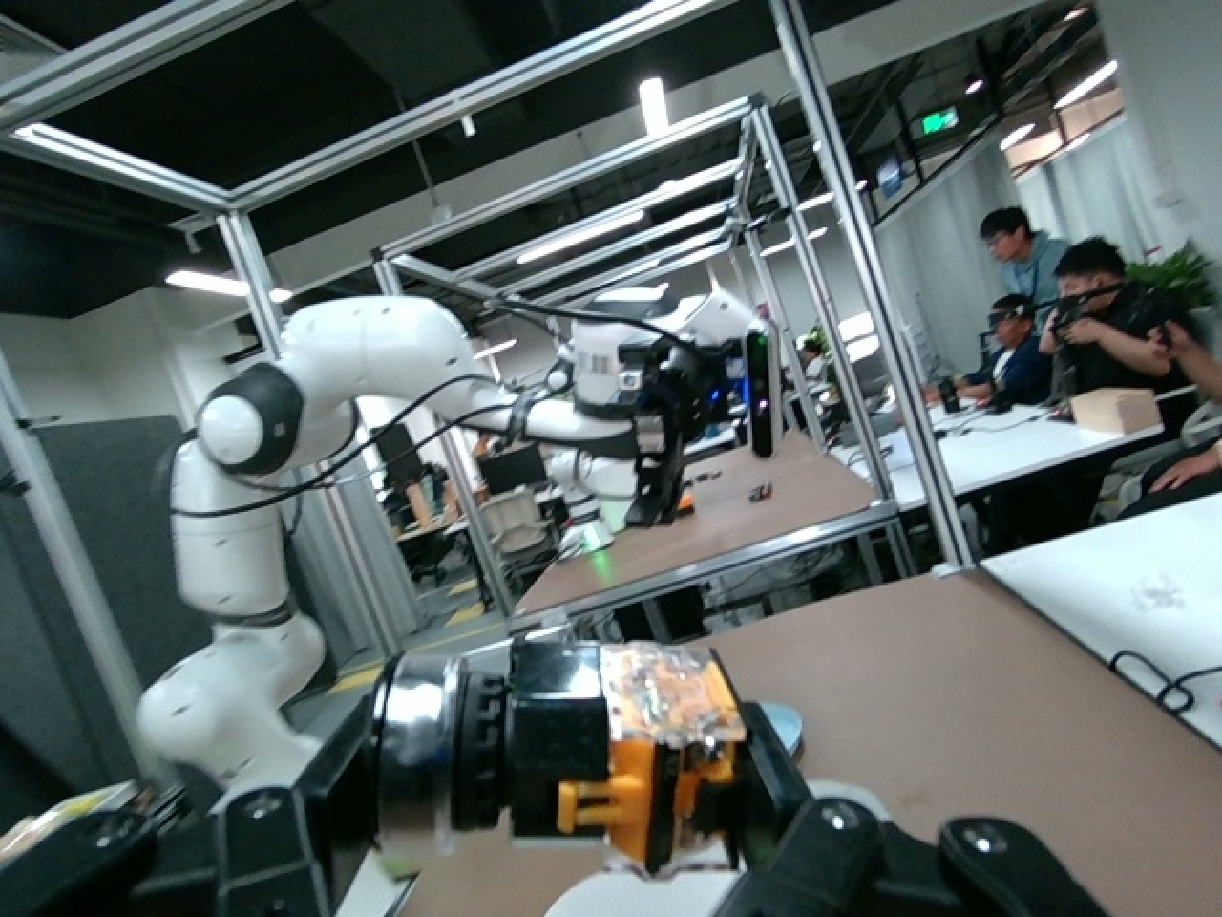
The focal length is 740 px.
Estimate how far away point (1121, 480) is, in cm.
254.6
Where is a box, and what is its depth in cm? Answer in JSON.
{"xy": [1104, 409], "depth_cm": 199.0}
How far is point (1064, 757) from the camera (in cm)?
78.2
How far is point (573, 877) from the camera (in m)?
0.870
